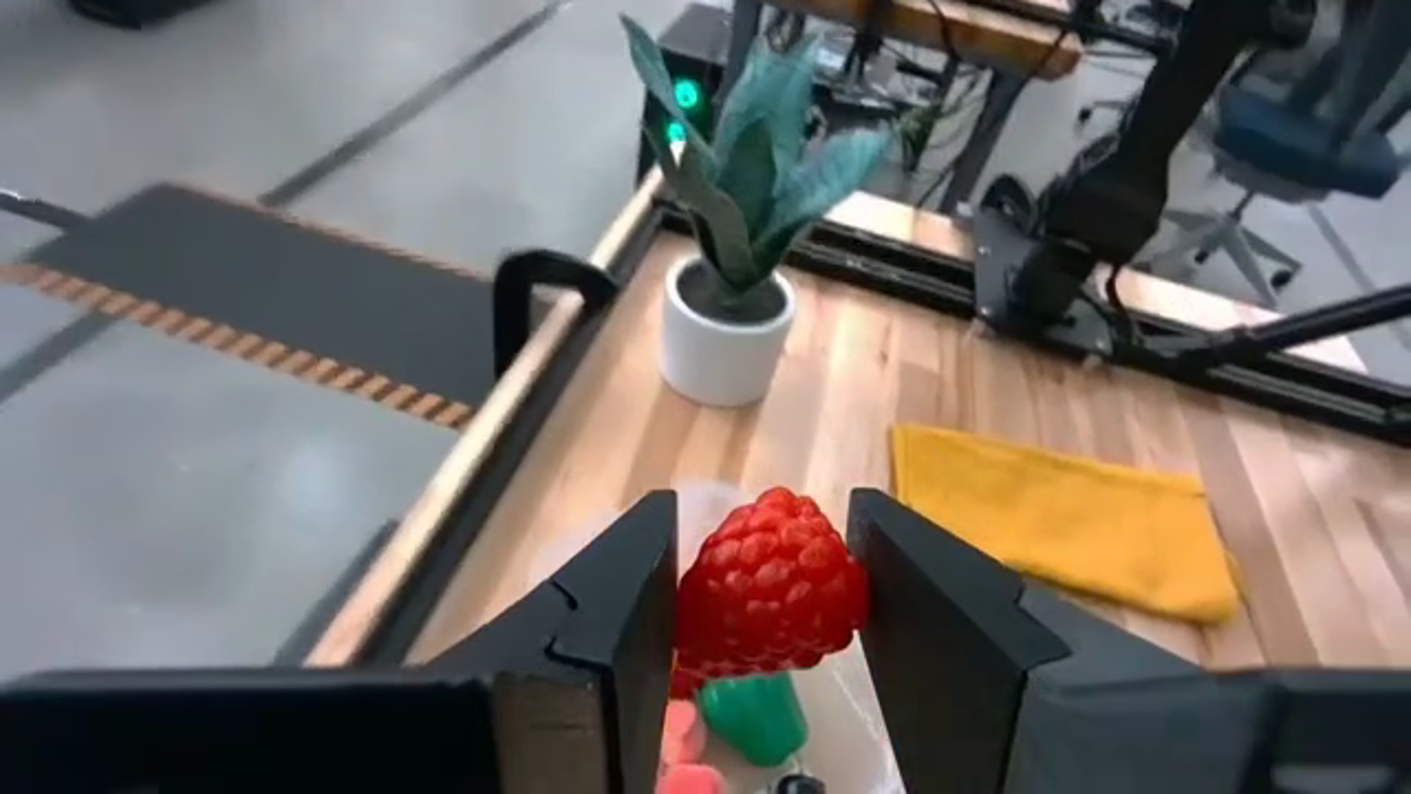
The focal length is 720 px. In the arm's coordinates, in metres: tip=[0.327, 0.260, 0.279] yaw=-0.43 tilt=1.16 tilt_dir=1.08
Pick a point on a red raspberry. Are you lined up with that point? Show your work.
Red raspberry: pixel (768, 578)
Going straight down, the gripper lands at: (775, 528)
Offset right in the picture ≈ -0.004 m
Offset up in the picture ≈ -0.015 m
Picture right, in the arm's axes = (cos(yaw), sin(yaw)) = (cos(-0.43), sin(-0.43)) = (0.909, -0.417)
Picture up, in the arm's axes = (-sin(yaw), cos(yaw)) = (0.417, 0.909)
Move = offset right × picture right + offset up × picture up = -0.004 × (0.909, -0.417) + (-0.015) × (0.417, 0.909) = (-0.010, -0.012) m
New position = tip + move = (0.327, 0.260) + (-0.010, -0.012) = (0.317, 0.248) m
Distance to move = √((-0.010)² + (-0.012)²) = 0.016 m
Lined up (within 0.02 m)? 0.016 < 0.02, so yes
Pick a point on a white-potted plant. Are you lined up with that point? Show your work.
White-potted plant: pixel (728, 331)
Going straight down, the gripper lands at: (775, 528)
Offset right in the picture ≈ 0.033 m (measured parallel to the ground, though from here the point appears left of the landing spot)
Offset up in the picture ≈ 0.328 m
Picture right, in the arm's axes = (cos(yaw), sin(yaw)) = (cos(-0.43), sin(-0.43)) = (0.909, -0.417)
Picture up, in the arm's axes = (-sin(yaw), cos(yaw)) = (0.417, 0.909)
Move = offset right × picture right + offset up × picture up = 0.033 × (0.909, -0.417) + 0.328 × (0.417, 0.909) = (0.167, 0.284) m
New position = tip + move = (0.327, 0.260) + (0.167, 0.284) = (0.494, 0.544) m
Distance to move = √(0.167² + 0.284²) = 0.329 m
Lined up (within 0.02 m)? 0.329 ≥ 0.02, so no
